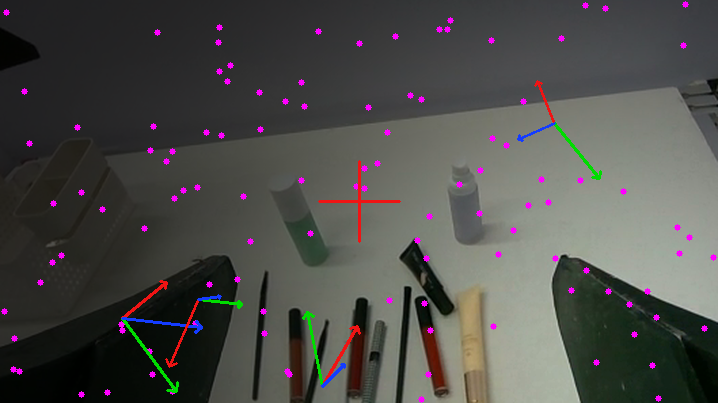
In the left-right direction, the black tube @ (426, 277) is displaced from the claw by 35mm to the right.
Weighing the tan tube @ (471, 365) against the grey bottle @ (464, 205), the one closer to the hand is the tan tube.
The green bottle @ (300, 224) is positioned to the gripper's left.
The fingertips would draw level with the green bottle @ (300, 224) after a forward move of 265mm.
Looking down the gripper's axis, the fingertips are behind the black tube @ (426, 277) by 207mm.
